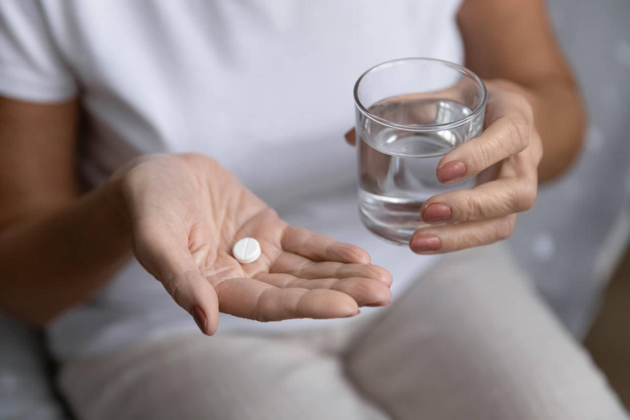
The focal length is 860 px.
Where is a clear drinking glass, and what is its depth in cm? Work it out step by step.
Pixel: (411, 137)
Opposite edges: (378, 234), (436, 59)
Span in the image = √((436 - 378)² + (234 - 59)²) = 184 px
True span ≈ 10.5 cm
Depth = focal length × true span / span in the image = 860 × 10.5 / 184 = 49.1 cm
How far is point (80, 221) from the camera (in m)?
0.560
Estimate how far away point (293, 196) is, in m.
0.649
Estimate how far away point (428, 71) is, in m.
0.508
